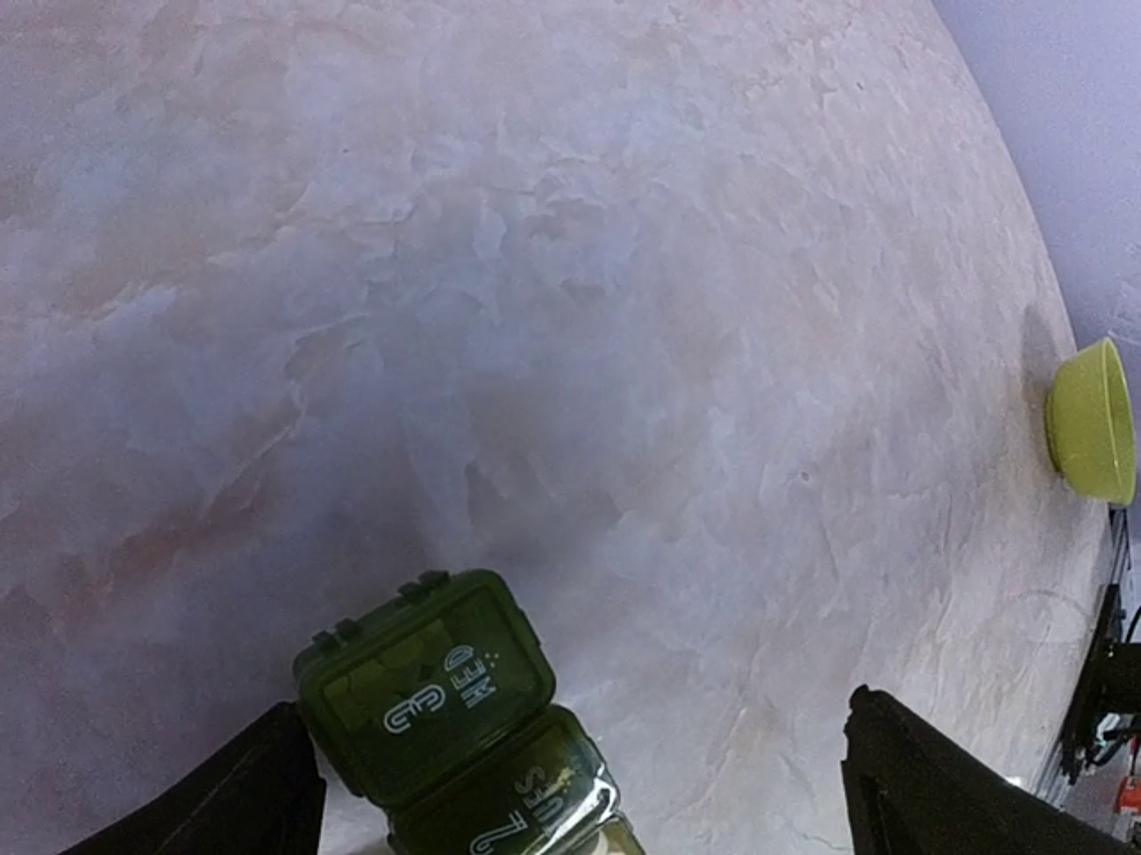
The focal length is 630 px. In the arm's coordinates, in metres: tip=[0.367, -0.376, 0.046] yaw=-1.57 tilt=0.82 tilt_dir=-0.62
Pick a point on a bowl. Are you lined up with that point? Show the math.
Bowl: pixel (1088, 405)
Where the gripper would land if it went straight down: (560, 730)
Error right in the image ≈ 0.368 m
Error up in the image ≈ 0.094 m
Image right, in the arm's axes = (cos(yaw), sin(yaw)) = (cos(-1.57), sin(-1.57)) = (0.001, -1.000)
Image up, in the arm's axes = (-sin(yaw), cos(yaw)) = (1.000, 0.001)
Move = error right × image right + error up × image up = 0.368 × (0.001, -1.000) + 0.094 × (1.000, 0.001) = (0.094, -0.368) m
New position = tip + move = (0.367, -0.376) + (0.094, -0.368) = (0.461, -0.744) m
Distance to move = √(0.094² + (-0.368)²) = 0.380 m
Lined up (within 0.02 m)? 0.380 ≥ 0.02, so no
